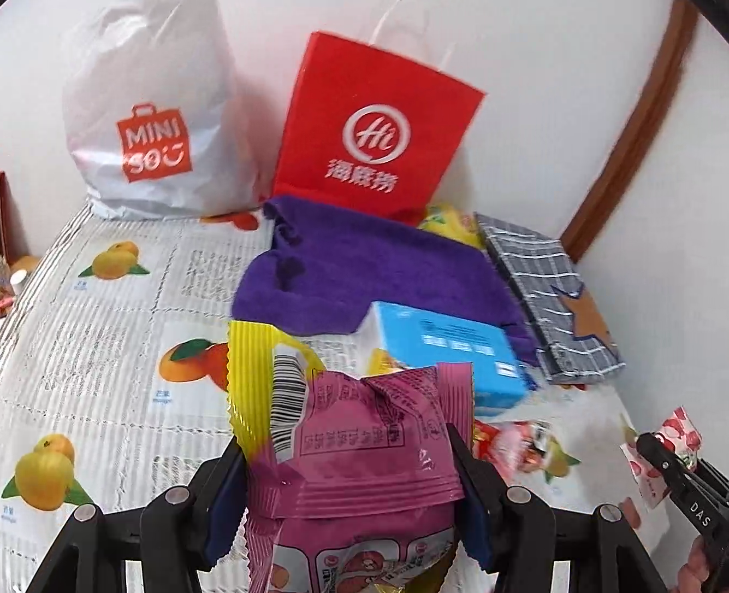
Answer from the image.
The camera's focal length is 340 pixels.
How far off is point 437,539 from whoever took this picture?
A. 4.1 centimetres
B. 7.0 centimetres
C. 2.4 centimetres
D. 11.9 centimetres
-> B.
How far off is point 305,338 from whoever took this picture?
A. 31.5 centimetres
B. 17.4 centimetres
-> A.
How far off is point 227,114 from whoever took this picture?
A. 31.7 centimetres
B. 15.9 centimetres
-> A.
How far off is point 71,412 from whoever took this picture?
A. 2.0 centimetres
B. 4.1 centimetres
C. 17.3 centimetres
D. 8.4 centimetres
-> C.
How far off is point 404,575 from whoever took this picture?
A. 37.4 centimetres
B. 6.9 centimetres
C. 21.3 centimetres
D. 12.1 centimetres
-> B.
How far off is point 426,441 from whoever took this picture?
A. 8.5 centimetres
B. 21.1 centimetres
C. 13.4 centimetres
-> A.
